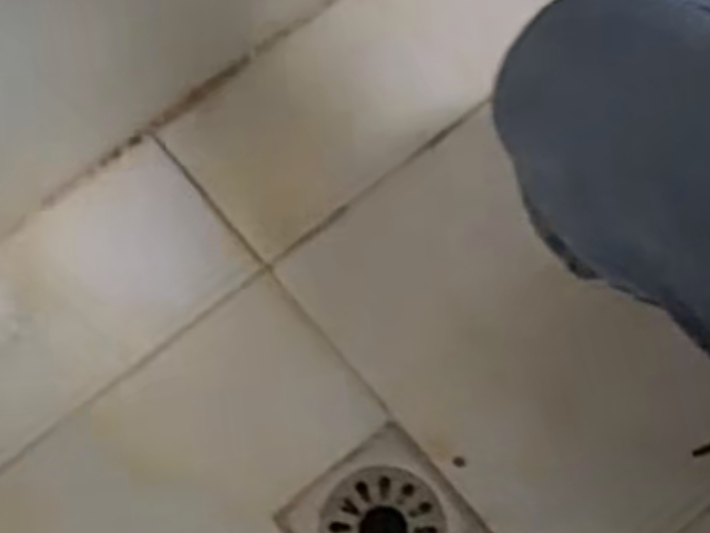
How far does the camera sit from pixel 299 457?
770 millimetres

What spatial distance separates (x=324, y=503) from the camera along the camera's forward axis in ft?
2.488

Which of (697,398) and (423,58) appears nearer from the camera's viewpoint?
(697,398)

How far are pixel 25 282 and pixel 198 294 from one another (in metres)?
0.114

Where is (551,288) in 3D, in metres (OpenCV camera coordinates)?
(0.125, 0.014, 0.789)

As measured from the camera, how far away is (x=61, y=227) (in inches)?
31.93

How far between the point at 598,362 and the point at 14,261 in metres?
0.383

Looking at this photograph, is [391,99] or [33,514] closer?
[33,514]

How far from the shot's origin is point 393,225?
2.677 ft

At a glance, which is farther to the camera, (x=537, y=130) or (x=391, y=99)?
(x=391, y=99)

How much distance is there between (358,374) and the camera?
78.8cm

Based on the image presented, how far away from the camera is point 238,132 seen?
2.742 feet

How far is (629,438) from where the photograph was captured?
758 mm

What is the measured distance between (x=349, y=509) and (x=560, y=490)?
13.0 centimetres

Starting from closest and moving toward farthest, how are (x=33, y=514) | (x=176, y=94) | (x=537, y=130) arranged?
(x=537, y=130) < (x=33, y=514) < (x=176, y=94)

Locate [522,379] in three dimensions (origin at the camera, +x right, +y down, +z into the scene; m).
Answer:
(0.105, 0.071, 0.777)

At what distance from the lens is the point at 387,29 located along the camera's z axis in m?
0.867

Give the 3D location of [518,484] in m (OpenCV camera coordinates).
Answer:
(0.101, 0.134, 0.758)

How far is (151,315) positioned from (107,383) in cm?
5.2

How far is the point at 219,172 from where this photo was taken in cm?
82.3

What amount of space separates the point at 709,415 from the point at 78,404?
1.289 feet

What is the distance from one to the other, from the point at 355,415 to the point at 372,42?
0.265 meters

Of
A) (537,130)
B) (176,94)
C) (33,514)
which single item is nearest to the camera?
(537,130)
